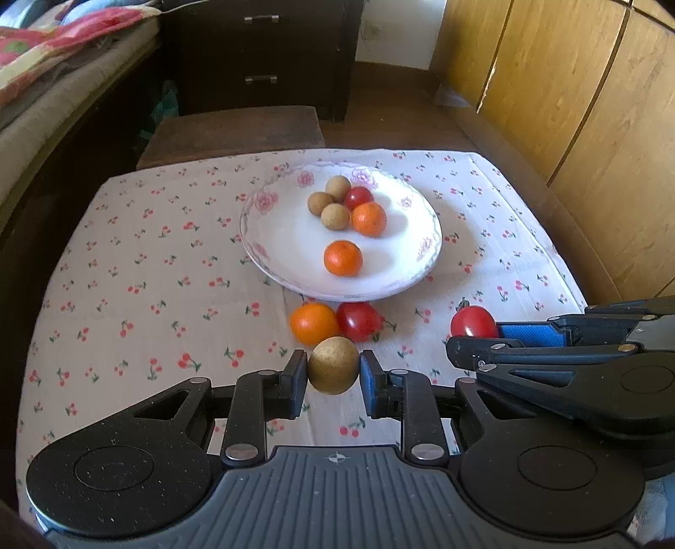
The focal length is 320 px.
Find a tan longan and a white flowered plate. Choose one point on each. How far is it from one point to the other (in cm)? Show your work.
Tan longan: pixel (333, 370), depth ≈ 13.9 cm
White flowered plate: pixel (274, 237), depth ≈ 28.8 cm
Difference across the image ≈ 10.0 cm
Depth difference = 28.8 − 13.9 = 14.9 cm
Distance = √(difference across the image² + depth difference²) = √(10.0² + 14.9²) = 17.9 cm
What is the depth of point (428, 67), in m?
1.137
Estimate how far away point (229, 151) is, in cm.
38.5
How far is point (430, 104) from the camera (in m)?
1.159
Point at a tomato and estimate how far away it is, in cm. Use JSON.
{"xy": [359, 321], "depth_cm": 22.9}
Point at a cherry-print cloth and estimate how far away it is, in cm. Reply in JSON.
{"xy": [148, 296], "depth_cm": 24.5}
